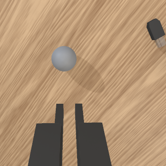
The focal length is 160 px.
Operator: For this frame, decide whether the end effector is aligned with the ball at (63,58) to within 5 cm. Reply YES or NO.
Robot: YES
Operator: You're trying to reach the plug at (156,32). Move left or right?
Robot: Right
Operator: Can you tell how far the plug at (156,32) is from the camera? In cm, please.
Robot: Around 23.9 cm
